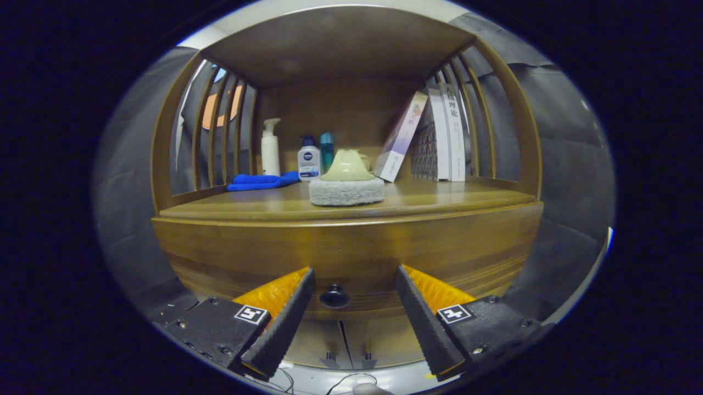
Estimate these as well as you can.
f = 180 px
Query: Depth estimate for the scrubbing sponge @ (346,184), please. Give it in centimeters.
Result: 14.8
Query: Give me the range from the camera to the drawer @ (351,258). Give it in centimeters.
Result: 14.1
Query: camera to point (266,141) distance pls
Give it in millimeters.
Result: 378
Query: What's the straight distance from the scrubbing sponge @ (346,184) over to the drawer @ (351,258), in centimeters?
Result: 7.2
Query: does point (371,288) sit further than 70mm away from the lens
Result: yes
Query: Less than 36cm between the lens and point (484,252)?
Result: yes
